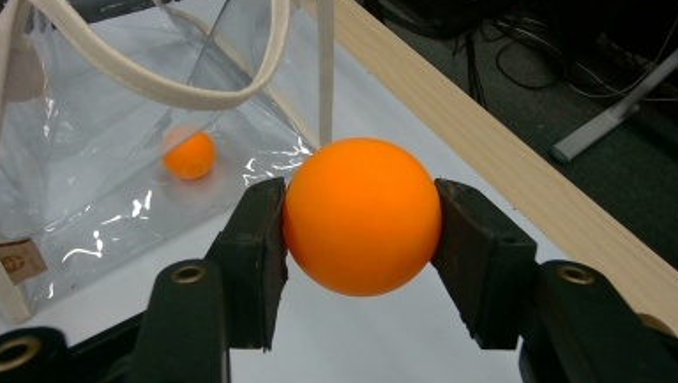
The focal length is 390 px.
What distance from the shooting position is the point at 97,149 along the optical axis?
0.306m

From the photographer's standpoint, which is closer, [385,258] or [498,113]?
[385,258]

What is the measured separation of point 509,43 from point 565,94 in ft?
1.034

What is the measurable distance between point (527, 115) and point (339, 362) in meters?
1.349

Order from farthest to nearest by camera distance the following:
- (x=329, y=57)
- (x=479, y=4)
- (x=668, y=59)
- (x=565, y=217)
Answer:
(x=479, y=4) > (x=668, y=59) > (x=565, y=217) > (x=329, y=57)

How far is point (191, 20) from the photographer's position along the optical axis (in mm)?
380

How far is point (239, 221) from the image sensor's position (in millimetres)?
78

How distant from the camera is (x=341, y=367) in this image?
24.8 cm

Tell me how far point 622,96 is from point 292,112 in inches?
62.24

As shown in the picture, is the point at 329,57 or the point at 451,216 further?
the point at 329,57

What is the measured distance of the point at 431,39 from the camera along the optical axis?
5.000 feet

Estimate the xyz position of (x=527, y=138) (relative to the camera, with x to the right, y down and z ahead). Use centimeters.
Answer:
(63.0, -17.8, 129.9)

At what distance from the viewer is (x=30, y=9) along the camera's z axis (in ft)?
0.435

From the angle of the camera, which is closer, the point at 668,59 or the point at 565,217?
the point at 565,217

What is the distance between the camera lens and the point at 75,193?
0.282 m

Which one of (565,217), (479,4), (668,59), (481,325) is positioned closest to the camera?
(481,325)

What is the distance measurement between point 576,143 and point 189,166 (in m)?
1.339

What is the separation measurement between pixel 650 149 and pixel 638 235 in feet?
1.313

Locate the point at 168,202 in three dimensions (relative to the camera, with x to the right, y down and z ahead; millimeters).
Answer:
(-131, 8, 291)

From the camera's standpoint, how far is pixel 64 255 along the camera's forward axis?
25.8 centimetres

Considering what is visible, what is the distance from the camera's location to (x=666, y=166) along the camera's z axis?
4.315ft

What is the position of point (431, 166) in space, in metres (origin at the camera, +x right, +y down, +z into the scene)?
(0.084, -0.022, 0.350)

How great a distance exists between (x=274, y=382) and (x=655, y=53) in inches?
72.40
